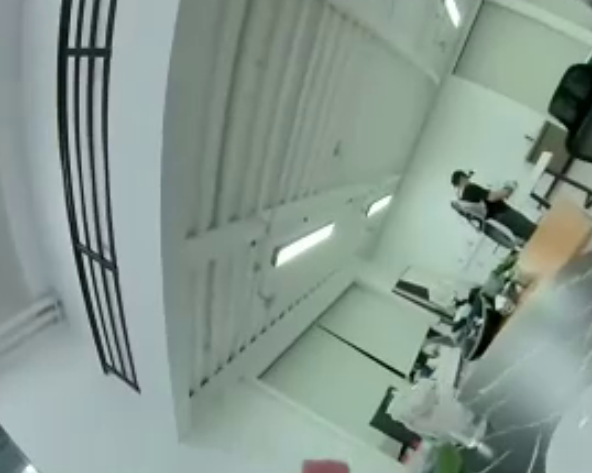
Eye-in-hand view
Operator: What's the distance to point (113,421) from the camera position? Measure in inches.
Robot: Roughly 113.2 inches.
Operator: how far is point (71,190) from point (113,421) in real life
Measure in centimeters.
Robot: Roughly 227.4 centimeters.
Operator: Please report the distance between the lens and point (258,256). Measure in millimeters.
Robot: Roughly 3432 millimeters.
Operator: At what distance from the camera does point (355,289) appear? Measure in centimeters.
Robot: Roughly 597.3 centimeters.
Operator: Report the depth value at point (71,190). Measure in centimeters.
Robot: Roughly 256.4 centimeters.
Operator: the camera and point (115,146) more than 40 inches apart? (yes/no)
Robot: Yes.
